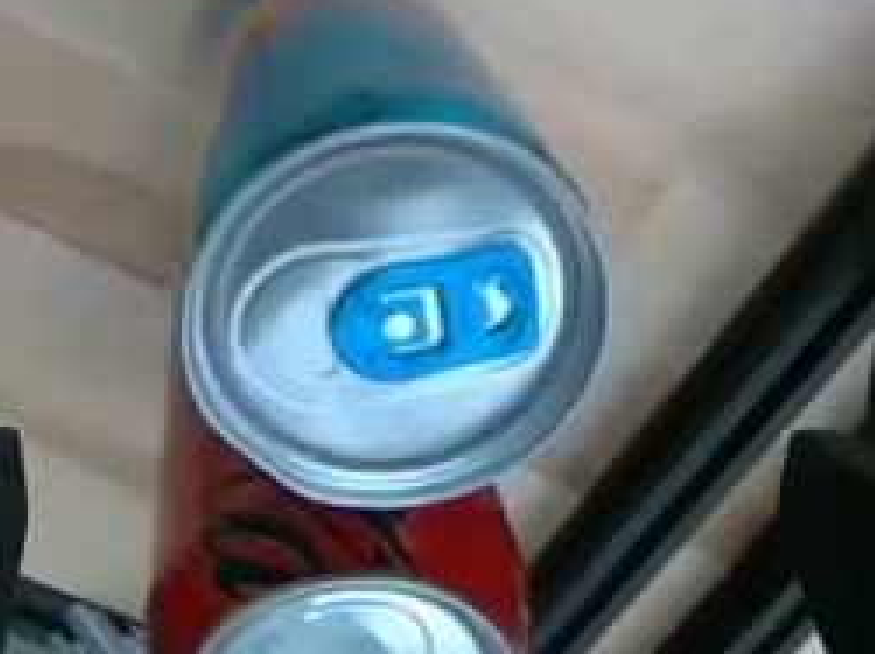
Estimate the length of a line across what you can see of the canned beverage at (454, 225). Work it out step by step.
Real size ~ 4.7 cm
Opposite edges: (201, 207), (595, 236)
Size in pixels = sqrt((595 - 201)**2 + (236 - 207)**2) = 395 px
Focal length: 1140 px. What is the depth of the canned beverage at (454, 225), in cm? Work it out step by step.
Depth = focal length * real size / size in pixels = 1140 * 4.7 / 395 = 13.6 cm
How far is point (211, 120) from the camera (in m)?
0.263
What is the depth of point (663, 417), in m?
0.310
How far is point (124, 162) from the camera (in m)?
0.267
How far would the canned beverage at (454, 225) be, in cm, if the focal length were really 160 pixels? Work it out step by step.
Depth = focal length * real size / size in pixels = 160 * 4.7 / 395 = 1.9 cm
